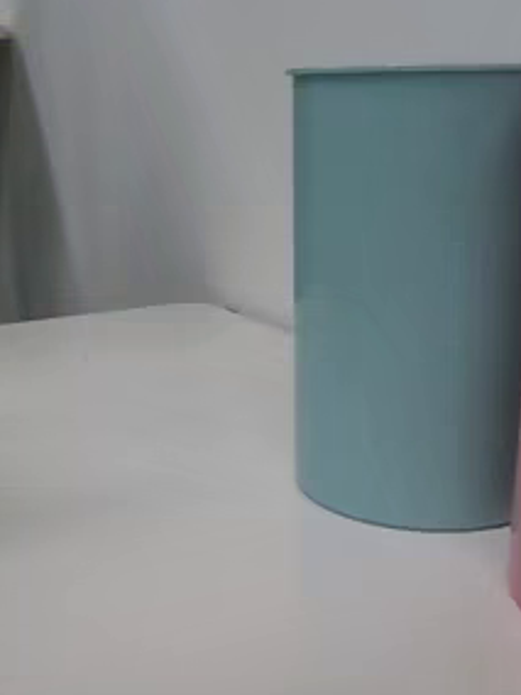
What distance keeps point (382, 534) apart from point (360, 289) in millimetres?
125

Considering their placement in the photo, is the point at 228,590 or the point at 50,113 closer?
the point at 228,590

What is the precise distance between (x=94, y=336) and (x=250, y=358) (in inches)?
6.88

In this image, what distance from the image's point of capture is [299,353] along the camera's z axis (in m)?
0.526

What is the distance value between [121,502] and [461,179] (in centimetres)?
24.8

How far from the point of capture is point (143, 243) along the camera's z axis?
1.213 m

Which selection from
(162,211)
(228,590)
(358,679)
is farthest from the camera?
(162,211)

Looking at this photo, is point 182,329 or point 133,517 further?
point 182,329

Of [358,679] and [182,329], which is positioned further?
[182,329]

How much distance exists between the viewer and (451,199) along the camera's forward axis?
0.444m

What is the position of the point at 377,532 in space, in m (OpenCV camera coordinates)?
(0.061, 0.096, 0.495)

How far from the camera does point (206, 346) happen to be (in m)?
0.891

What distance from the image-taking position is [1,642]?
0.388m

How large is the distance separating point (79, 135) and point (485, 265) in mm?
992

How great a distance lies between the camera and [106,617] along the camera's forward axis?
1.336ft

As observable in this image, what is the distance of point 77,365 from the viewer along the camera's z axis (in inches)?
32.39

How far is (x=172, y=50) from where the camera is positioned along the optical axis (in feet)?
3.537

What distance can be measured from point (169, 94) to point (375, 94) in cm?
68.7

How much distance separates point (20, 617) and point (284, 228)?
1.907ft

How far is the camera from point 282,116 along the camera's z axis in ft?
2.989

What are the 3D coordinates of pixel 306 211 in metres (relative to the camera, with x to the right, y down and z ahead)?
(0.022, -0.065, 0.494)

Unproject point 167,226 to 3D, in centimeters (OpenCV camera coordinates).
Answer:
(-10.8, -13.5, 115.0)

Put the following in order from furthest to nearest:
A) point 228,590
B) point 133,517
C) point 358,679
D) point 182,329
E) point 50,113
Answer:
point 50,113 → point 182,329 → point 133,517 → point 228,590 → point 358,679
